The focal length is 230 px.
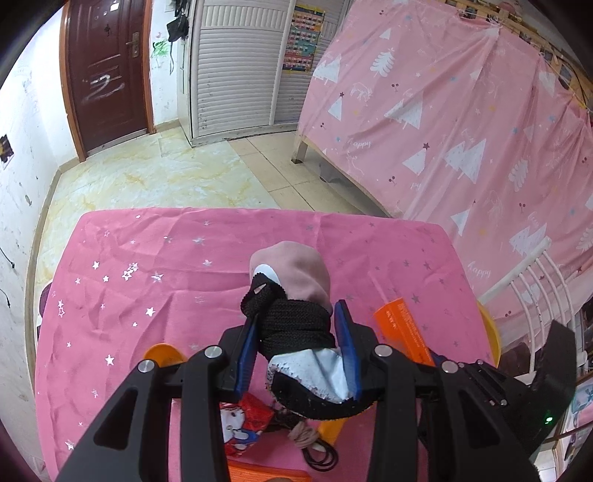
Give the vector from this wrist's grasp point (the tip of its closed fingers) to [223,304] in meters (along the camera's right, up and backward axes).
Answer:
(-0.070, -0.014, -0.072)

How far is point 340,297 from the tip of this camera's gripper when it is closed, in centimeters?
11.0

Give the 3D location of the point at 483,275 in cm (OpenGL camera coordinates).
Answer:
(91.1, -11.4, -83.9)

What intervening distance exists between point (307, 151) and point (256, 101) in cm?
65.5

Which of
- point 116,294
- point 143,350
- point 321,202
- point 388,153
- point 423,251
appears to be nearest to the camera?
point 143,350

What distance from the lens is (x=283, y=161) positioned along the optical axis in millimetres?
1721

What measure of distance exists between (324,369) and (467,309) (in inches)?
11.31

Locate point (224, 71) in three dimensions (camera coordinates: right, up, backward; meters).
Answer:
(-0.567, 1.386, -1.270)

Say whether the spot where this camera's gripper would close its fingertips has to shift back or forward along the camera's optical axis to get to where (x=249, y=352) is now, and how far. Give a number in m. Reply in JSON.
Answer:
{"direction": "back", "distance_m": 0.045}

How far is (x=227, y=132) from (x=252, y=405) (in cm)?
207.5

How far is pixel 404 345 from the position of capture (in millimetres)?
179

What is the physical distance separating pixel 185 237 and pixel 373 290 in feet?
0.726

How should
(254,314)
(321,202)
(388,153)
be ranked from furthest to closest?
1. (321,202)
2. (388,153)
3. (254,314)

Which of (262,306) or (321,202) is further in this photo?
(321,202)

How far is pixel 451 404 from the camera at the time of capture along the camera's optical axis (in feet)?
0.151

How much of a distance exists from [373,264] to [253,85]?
193.3 cm

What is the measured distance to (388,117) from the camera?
39.07 inches

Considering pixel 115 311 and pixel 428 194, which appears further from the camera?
pixel 428 194

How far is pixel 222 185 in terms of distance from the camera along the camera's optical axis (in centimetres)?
142.4

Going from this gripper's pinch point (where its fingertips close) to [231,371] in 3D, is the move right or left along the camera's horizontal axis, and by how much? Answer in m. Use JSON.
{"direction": "left", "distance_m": 0.023}

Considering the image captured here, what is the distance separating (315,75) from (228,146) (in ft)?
3.081

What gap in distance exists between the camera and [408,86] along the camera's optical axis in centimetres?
83.3

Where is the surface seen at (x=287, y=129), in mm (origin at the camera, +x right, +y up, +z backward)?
(-110, 1234, -2061)

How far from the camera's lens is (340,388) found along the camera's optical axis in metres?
0.080

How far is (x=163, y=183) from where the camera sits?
135.1 cm

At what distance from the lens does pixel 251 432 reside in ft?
0.388

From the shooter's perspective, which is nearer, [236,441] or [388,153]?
[236,441]
